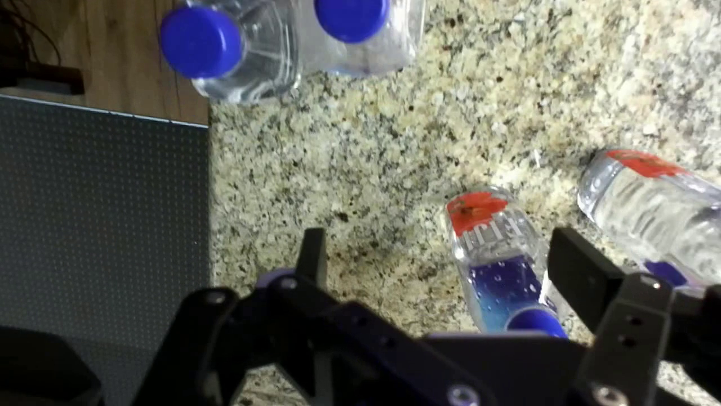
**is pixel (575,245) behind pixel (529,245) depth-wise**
nope

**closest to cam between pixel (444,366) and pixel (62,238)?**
pixel (444,366)

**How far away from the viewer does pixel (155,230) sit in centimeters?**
~140.8 cm

